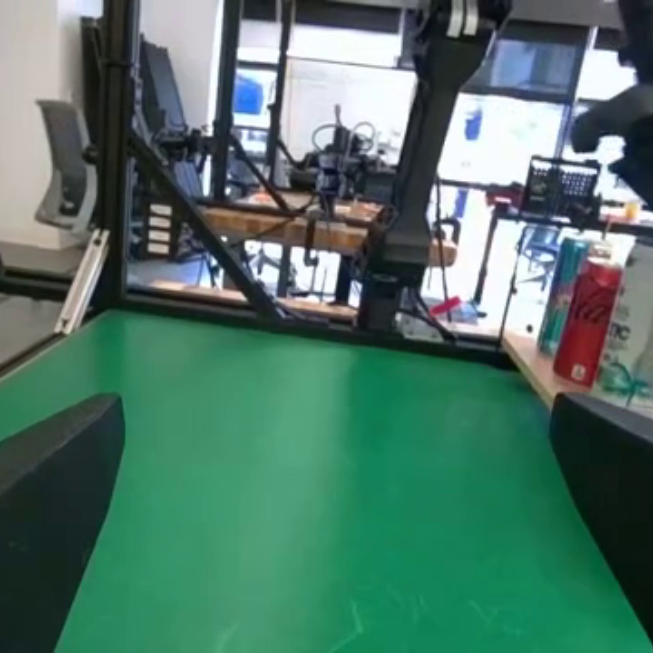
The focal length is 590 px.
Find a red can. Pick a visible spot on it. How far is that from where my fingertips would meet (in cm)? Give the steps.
Where the fingertips would meet: pixel (354, 427), depth: about 10.9 cm
Red can: pixel (599, 280), depth: about 56.1 cm
Forward = object depth - fingertip depth = 56.1 - 10.9 = 45.2 cm
Right of the fingertips: about 27.9 cm
Down from the fingertips: about -6.3 cm
Total distance = sqrt(forward^2 + right^2 + down^2) = sqrt(45.2^2 + 27.9^2 + (-6.3)^2) = 53.5 cm
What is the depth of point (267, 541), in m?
0.394
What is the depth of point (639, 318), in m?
0.466
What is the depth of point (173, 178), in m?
0.838
